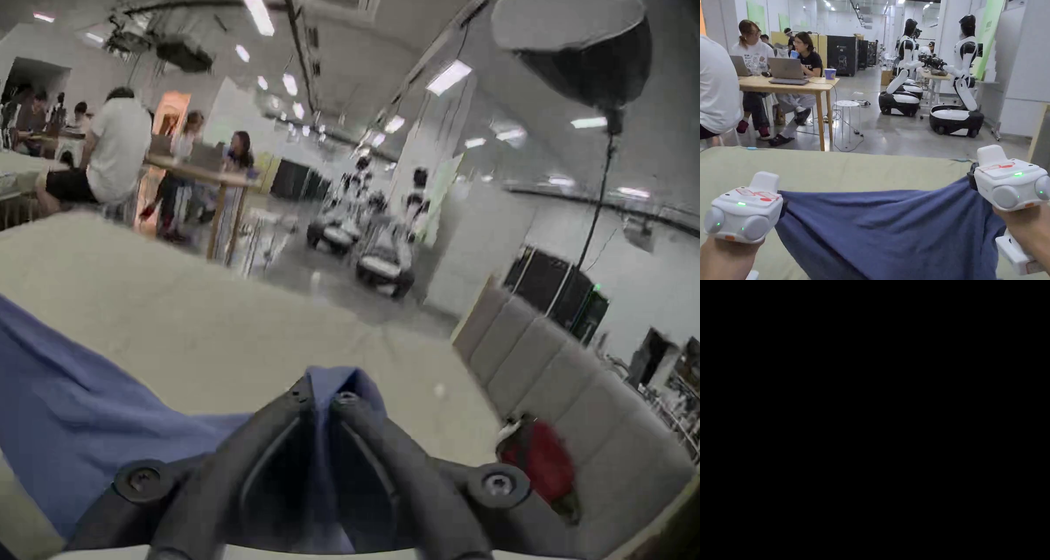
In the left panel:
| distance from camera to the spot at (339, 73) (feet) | 19 |
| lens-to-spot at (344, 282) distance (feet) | 9 |
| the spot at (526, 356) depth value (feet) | 2 |
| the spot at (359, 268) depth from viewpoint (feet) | 10 |
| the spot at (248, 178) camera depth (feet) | 6 |
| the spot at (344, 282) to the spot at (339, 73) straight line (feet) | 23 |
